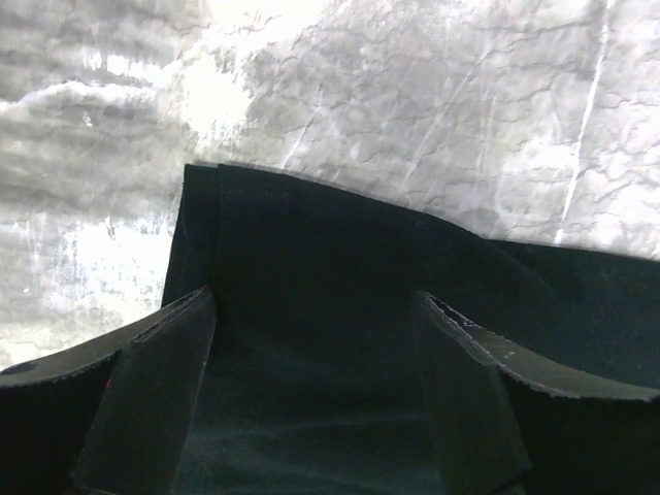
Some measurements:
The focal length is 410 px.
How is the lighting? Bright glare reflects off the surface at the upper left, while the lower part is quite dark.
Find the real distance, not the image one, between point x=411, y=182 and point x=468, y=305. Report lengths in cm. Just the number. 6
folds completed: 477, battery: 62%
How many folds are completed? 477 folds have been completed.
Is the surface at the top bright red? No, it's grey and whitish.
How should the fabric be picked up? Pinch an edge or corner and lift gently.
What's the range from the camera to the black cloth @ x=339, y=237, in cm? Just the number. 16
